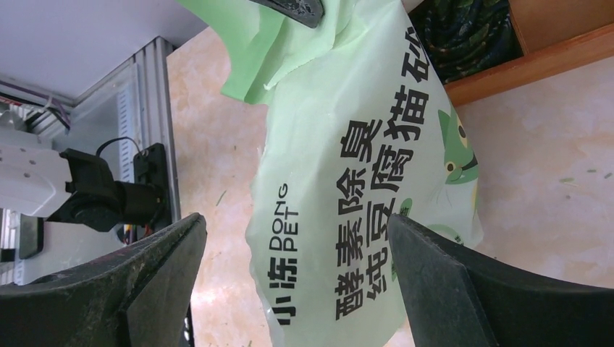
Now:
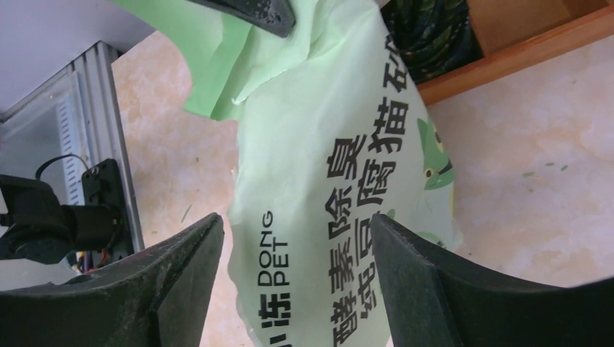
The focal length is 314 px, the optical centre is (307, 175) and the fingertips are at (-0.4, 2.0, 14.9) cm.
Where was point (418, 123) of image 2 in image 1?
[439, 115]
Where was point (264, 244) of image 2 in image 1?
[278, 213]
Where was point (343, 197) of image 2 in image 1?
[356, 178]
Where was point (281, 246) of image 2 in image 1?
[292, 215]
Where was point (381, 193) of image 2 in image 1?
[397, 180]
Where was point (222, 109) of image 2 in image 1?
[255, 94]
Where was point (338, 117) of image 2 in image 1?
[354, 100]
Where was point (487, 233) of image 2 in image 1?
[516, 237]
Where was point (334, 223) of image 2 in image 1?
[344, 201]
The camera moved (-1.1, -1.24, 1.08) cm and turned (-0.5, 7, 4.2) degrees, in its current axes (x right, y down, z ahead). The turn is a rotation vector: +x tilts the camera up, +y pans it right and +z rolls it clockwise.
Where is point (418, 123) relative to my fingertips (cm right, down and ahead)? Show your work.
In image 1: (439, 115)
Lens distortion: small
With the camera's turn undone = (439, 115) rotated by (0.5, -7, -4.2) degrees = (392, 107)
Shift in x = 392 - 418 = -26 px
Pixels from centre = 392 - 307 = 85 px
Depth = (focal length * move right - pixels from centre * move ahead) / shift = (314 * (-1.1) - 85 * 1.08) / (-26) = (-345.4 - 91.8) / (-26) = -437.2 / (-26) = 16.8 cm
Right of the camera = (x - centre x) * depth / focal length = (418 - 307) * 16.8 / 314 = 5.9 cm
Down from the camera = (y - centre y) * depth / focal length = (123 - 175) * 16.8 / 314 = -2.8 cm
Offset = (right, down, depth) - fingertips = (5.9, -2.8, 16.8) - (-0.4, 2.0, 14.9) = (6.3, -4.8, 1.9) cm
Between the fingers? no
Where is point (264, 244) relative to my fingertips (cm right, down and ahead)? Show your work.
In image 1: (278, 213)
Lens distortion: small
With the camera's turn undone = (278, 213) rotated by (0.5, -7, -4.2) degrees = (242, 214)
Shift in y = 214 - 244 = -30 px
Pixels from centre = 214 - 175 = 39 px
Depth = (focal length * move down - pixels from centre * move ahead) / shift = (314 * (-1.24) - 39 * 1.08) / (-30) = (-389.36 - 42.12) / (-30) = -431.48 / (-30) = 14.4 cm
Right of the camera = (x - centre x) * depth / focal length = (264 - 307) * 14.4 / 314 = -2.0 cm
Down from the camera = (y - centre y) * depth / focal length = (244 - 175) * 14.4 / 314 = 3.2 cm
Offset = (right, down, depth) - fingertips = (-2.0, 3.2, 14.4) - (-0.4, 2.0, 14.9) = (-1.6, 1.2, -0.5) cm
Between the fingers? yes
